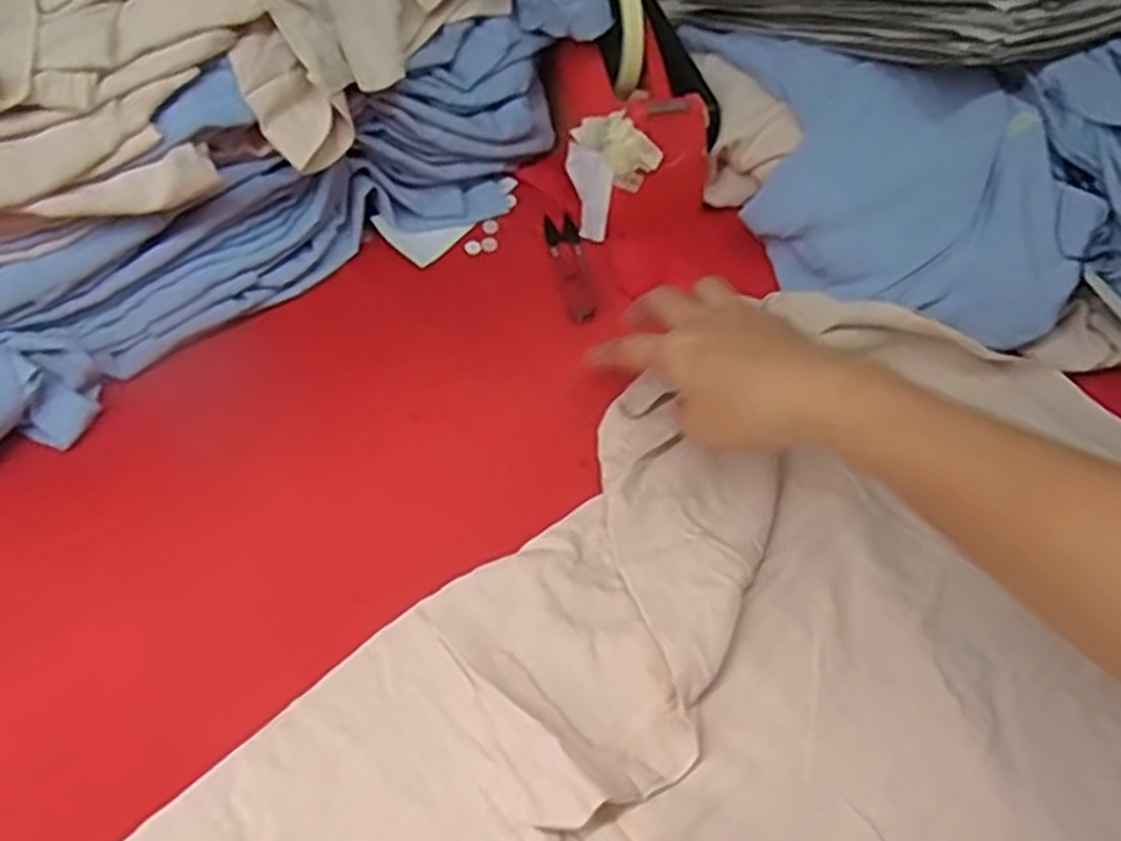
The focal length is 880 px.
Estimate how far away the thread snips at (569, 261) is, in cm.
59.9
